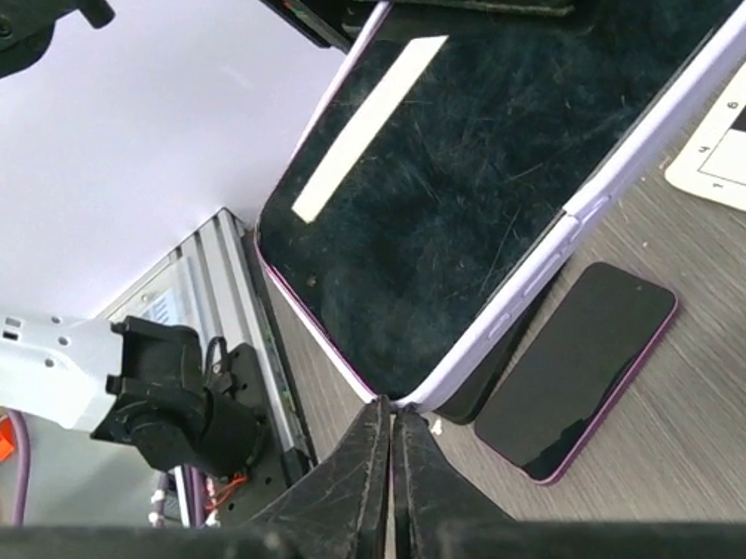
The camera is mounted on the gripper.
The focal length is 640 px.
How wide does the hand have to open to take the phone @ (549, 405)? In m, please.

0.070 m

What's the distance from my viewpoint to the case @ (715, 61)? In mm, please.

110 mm

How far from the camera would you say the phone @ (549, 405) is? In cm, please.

41.1 cm

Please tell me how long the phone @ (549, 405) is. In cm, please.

14.5 cm

